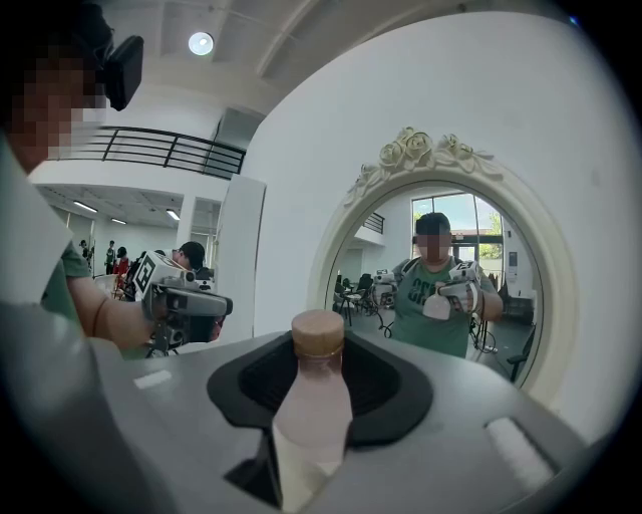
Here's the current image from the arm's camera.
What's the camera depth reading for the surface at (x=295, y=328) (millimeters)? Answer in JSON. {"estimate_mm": 94}
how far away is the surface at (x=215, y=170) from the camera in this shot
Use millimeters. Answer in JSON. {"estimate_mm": 2637}
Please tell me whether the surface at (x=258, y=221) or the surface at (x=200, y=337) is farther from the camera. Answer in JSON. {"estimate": "surface at (x=258, y=221)"}
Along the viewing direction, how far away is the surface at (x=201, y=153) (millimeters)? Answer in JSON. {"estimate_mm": 2404}
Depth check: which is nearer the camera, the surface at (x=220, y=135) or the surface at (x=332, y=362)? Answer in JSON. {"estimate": "surface at (x=332, y=362)"}
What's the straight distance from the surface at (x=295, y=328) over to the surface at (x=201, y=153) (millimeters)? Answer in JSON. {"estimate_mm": 4181}
